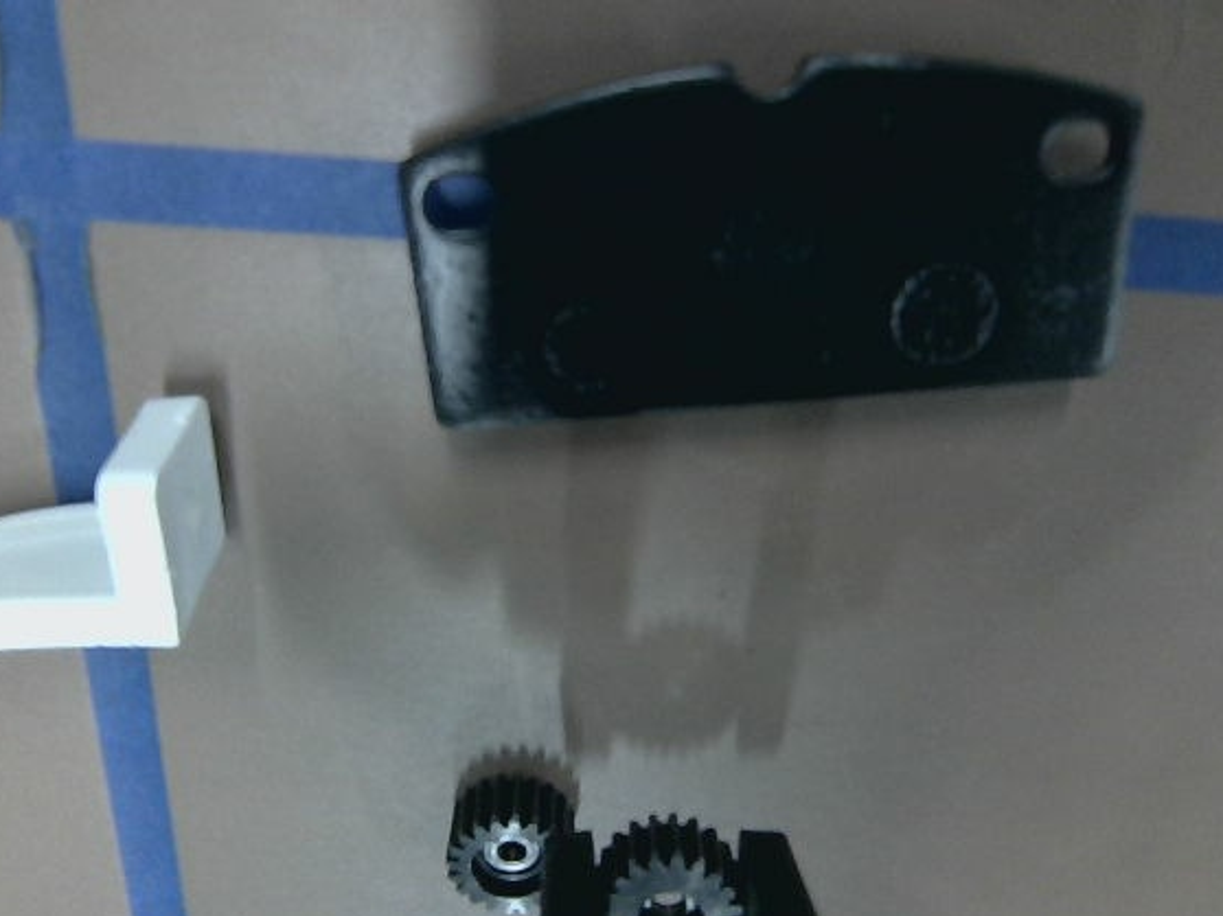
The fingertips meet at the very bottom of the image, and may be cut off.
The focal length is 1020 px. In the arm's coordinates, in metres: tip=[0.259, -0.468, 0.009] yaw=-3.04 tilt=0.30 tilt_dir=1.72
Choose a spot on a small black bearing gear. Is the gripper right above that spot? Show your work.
Small black bearing gear: at (665, 914)
Spot straight below the gripper: (665, 894)
Gap right in the picture: about -0.001 m
Gap up in the picture: about 0.008 m
Picture right, in the arm's axes = (cos(yaw), sin(yaw)) = (cos(-3.04), sin(-3.04)) = (-0.995, -0.101)
Picture up, in the arm's axes = (-sin(yaw), cos(yaw)) = (0.101, -0.995)
Move = gap right * picture right + gap up * picture up = -0.001 * (-0.995, -0.101) + 0.008 * (0.101, -0.995) = (0.002, -0.008) m
Target = tip + move = (0.259, -0.468) + (0.002, -0.008) = (0.261, -0.476) m
Distance to move = sqrt(0.002^2 + (-0.008)^2) = 0.008 m
Lined up (within 0.02 m)? 0.008 < 0.02, so yes
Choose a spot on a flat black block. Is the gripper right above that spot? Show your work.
Flat black block: at (768, 231)
Spot straight below the gripper: (665, 894)
Gap right in the picture: about 0.012 m
Gap up in the picture: about 0.100 m
Picture right, in the arm's axes = (cos(yaw), sin(yaw)) = (cos(-3.04), sin(-3.04)) = (-0.995, -0.101)
Picture up, in the arm's axes = (-sin(yaw), cos(yaw)) = (0.101, -0.995)
Move = gap right * picture right + gap up * picture up = 0.012 * (-0.995, -0.101) + 0.100 * (0.101, -0.995) = (-0.002, -0.101) m
Target = tip + move = (0.259, -0.468) + (-0.002, -0.101) = (0.257, -0.569) m
Distance to move = sqrt((-0.002)^2 + (-0.101)^2) = 0.101 m
Lined up (within 0.02 m)? 0.101 >= 0.02, so no
